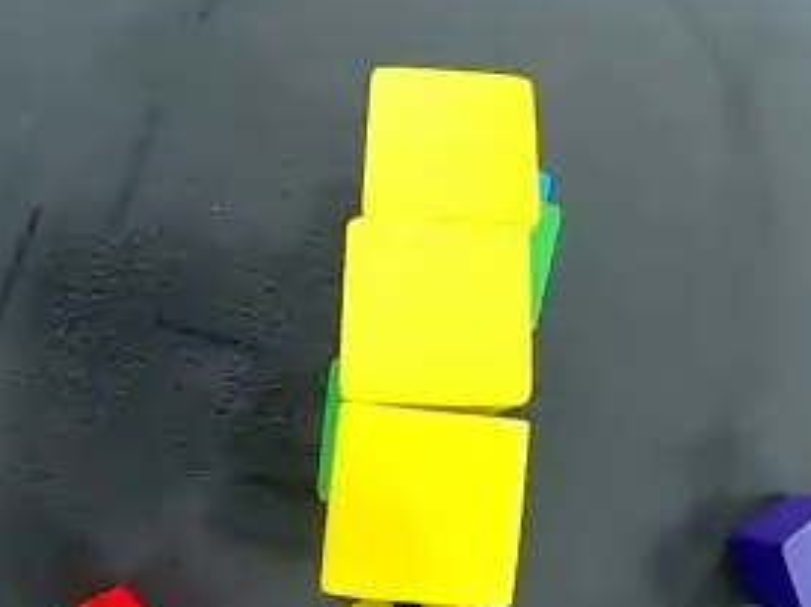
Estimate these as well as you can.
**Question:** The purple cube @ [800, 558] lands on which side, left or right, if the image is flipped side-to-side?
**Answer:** left

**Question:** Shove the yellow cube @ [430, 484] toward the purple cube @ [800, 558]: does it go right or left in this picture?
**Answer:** right

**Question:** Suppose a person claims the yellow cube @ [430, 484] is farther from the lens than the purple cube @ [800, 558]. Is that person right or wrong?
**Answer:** wrong

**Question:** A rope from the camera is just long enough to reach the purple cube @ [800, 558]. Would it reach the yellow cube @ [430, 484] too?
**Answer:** yes

